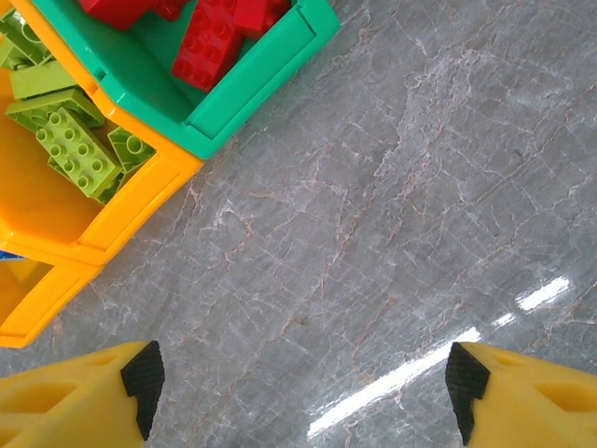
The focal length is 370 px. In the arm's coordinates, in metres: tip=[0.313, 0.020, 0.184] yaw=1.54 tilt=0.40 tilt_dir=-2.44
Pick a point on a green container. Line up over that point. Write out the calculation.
Green container: at (129, 63)
Where the gripper would land: (370, 234)
Gap right in the image ≈ -0.144 m
Gap up in the image ≈ 0.112 m
Image right, in the arm's axes = (cos(yaw), sin(yaw)) = (cos(1.54), sin(1.54)) = (0.031, 1.000)
Image up, in the arm's axes = (-sin(yaw), cos(yaw)) = (-1.000, 0.031)
Move = gap right × image right + gap up × image up = -0.144 × (0.031, 1.000) + 0.112 × (-1.000, 0.031) = (-0.116, -0.141) m
New position = tip + move = (0.313, 0.020) + (-0.116, -0.141) = (0.197, -0.121) m
Distance to move = √((-0.116)² + (-0.141)²) = 0.183 m
Already lined up (within 0.02 m)? 0.183 ≥ 0.02, so no
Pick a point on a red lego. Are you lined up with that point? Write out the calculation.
Red lego: at (212, 42)
Where the gripper would land: (370, 234)
Gap right in the image ≈ -0.103 m
Gap up in the image ≈ 0.129 m
Image right, in the arm's axes = (cos(yaw), sin(yaw)) = (cos(1.54), sin(1.54)) = (0.031, 1.000)
Image up, in the arm's axes = (-sin(yaw), cos(yaw)) = (-1.000, 0.031)
Move = gap right × image right + gap up × image up = -0.103 × (0.031, 1.000) + 0.129 × (-1.000, 0.031) = (-0.132, -0.099) m
New position = tip + move = (0.313, 0.020) + (-0.132, -0.099) = (0.181, -0.079) m
Distance to move = √((-0.132)² + (-0.099)²) = 0.165 m
Lined up (within 0.02 m)? 0.165 ≥ 0.02, so no
